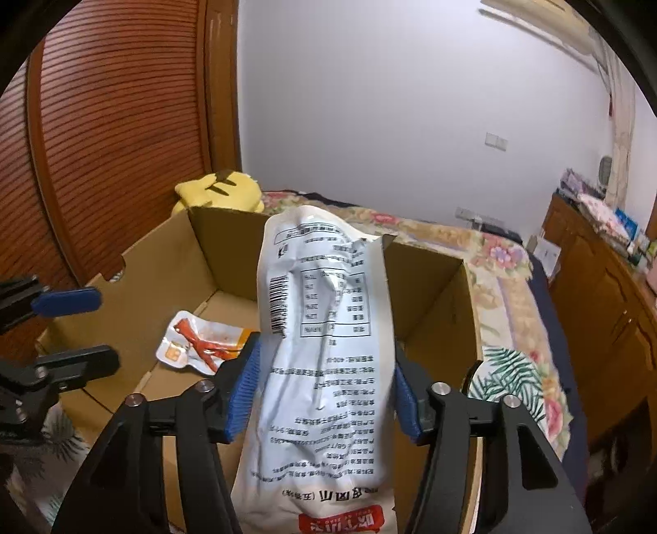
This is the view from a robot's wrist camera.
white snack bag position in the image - (324, 328)
